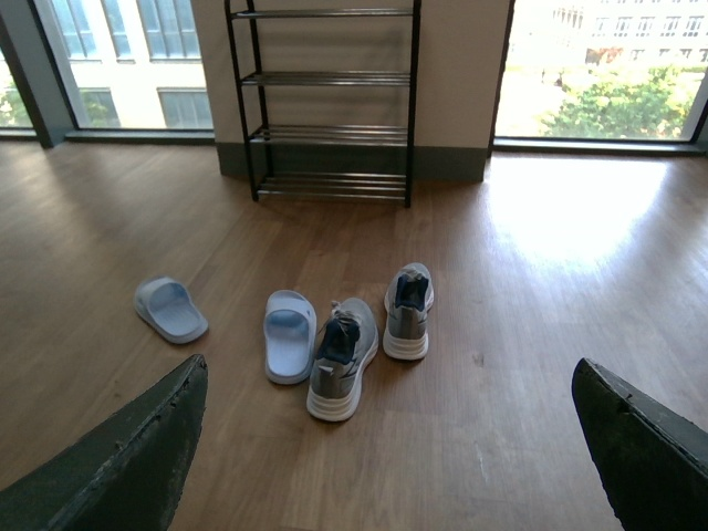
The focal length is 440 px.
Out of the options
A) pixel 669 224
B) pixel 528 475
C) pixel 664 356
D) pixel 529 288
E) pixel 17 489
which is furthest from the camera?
pixel 669 224

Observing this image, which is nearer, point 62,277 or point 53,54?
point 62,277

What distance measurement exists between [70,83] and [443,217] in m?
1.957

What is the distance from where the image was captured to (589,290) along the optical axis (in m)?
1.019

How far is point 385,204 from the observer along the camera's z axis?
146.2 centimetres

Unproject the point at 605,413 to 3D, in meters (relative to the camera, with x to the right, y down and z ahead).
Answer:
(0.050, 0.028, 0.087)

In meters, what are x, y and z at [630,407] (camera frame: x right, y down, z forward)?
(0.051, 0.026, 0.081)

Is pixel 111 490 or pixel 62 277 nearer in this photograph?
pixel 111 490

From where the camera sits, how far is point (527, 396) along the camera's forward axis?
2.508ft

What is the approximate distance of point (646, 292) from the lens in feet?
3.307

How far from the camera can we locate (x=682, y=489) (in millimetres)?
70

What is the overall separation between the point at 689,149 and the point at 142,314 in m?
2.125

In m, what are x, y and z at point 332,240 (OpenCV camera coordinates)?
(-0.062, -0.085, 1.248)

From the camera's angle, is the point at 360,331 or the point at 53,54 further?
the point at 53,54

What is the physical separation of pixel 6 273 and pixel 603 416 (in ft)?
4.565

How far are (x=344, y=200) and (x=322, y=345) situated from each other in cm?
83.5

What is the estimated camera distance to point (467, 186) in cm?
157.9

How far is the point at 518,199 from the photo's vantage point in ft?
4.818

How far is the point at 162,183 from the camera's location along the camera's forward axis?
1.646 m

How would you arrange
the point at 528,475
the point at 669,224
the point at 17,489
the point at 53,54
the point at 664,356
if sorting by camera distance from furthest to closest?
the point at 53,54 > the point at 669,224 > the point at 664,356 > the point at 528,475 > the point at 17,489

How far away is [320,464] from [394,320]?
287mm

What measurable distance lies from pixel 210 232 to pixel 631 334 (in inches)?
42.91

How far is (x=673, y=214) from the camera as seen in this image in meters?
1.361
